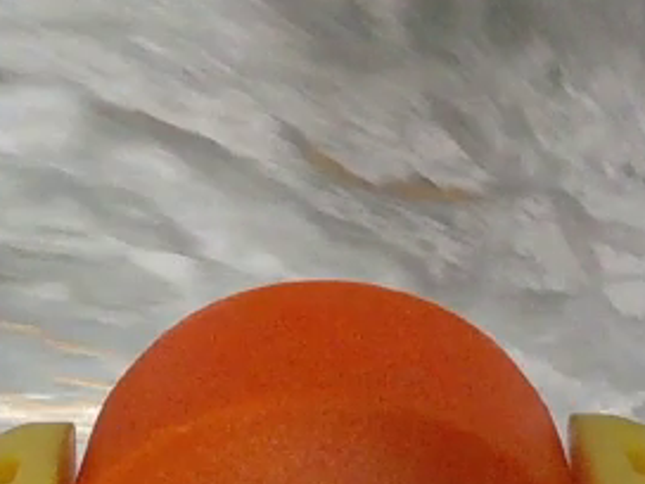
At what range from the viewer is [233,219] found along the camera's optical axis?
0.625ft

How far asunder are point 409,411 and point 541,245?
113 millimetres

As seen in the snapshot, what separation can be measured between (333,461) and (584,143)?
0.114 m

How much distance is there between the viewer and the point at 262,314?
0.289 ft

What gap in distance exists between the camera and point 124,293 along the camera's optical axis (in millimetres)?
200

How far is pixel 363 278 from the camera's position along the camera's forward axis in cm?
19.0

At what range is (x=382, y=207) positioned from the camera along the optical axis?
185 mm

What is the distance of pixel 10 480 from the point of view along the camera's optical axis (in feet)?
0.273

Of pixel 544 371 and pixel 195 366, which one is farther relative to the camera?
pixel 544 371

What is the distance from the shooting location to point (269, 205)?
0.188 m

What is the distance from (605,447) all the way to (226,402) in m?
0.035

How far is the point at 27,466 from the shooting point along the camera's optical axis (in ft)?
0.278

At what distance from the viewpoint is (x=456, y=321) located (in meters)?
0.091

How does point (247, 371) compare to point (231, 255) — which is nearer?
point (247, 371)

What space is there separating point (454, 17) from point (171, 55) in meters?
0.056

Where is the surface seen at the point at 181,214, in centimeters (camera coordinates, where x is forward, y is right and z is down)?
(19.2, -2.9, -0.6)

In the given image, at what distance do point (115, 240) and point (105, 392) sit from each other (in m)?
0.035

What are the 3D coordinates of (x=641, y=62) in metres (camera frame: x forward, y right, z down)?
(0.168, 0.059, -0.033)

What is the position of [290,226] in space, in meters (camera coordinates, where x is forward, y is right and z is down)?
(0.189, -0.007, -0.003)
